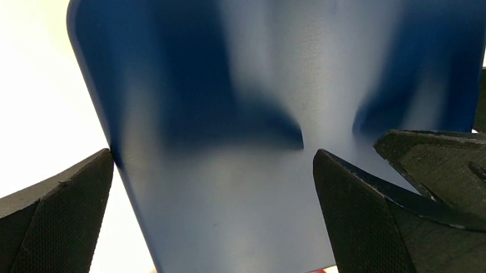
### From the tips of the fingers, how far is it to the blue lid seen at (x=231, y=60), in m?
0.045 meters.

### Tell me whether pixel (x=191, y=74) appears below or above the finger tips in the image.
Above.

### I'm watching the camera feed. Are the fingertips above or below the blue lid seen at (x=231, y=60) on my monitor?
Below.

